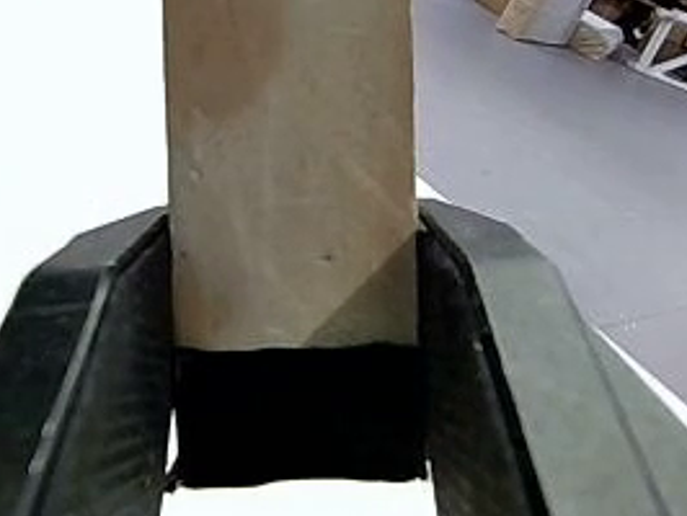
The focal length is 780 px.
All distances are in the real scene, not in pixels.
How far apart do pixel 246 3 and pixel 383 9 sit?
16 mm

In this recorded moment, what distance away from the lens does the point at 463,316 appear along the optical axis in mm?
74

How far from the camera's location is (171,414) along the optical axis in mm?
92

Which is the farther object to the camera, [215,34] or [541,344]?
[215,34]

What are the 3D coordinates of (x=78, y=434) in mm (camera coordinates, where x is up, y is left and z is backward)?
(-14, 21, -61)

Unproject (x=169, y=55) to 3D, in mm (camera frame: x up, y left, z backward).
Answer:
(24, 20, -89)

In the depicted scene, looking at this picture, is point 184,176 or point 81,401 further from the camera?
point 184,176

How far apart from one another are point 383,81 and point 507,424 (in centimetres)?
4.3

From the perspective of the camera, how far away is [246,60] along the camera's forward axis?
89 millimetres

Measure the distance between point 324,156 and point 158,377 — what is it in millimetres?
31

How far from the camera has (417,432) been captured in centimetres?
9.3

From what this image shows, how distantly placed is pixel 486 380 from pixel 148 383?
0.115ft

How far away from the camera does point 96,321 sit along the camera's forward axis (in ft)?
0.225

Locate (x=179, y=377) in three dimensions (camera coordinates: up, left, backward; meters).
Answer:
(-0.014, 0.019, -0.091)

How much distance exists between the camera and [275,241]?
0.297 ft

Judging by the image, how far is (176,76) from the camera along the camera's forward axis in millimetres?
89

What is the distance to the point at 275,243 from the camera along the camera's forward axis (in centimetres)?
9.1

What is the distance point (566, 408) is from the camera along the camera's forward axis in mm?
64
